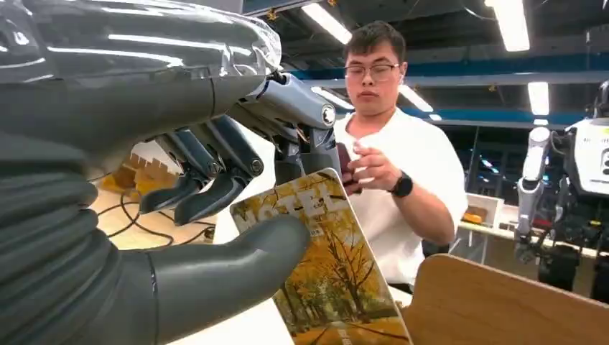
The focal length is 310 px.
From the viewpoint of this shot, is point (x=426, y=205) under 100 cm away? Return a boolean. true
